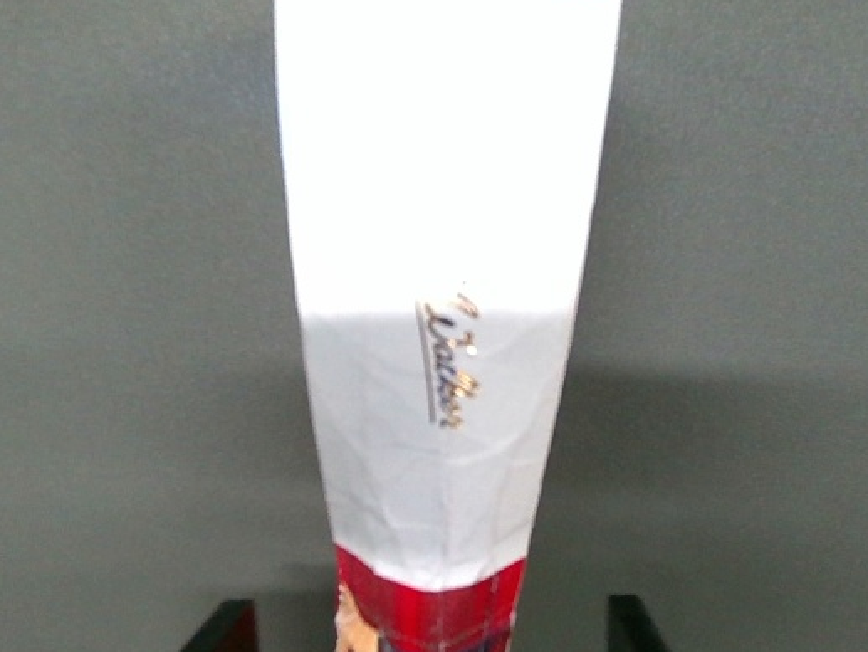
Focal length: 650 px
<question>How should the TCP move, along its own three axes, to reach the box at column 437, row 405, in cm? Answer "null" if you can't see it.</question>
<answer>0.7 centimetres to the right, 6.4 centimetres up, 7.1 centimetres back.</answer>
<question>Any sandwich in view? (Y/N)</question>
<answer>N.</answer>
